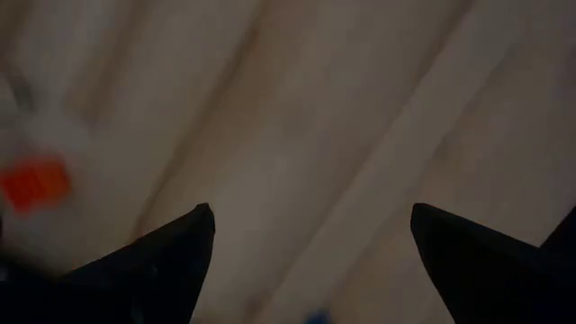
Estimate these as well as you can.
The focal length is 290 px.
| the orange block at pixel x=33, y=184 sideways correction | left: 20cm |
| viewer distance to the orange block at pixel x=33, y=184 | 22cm |
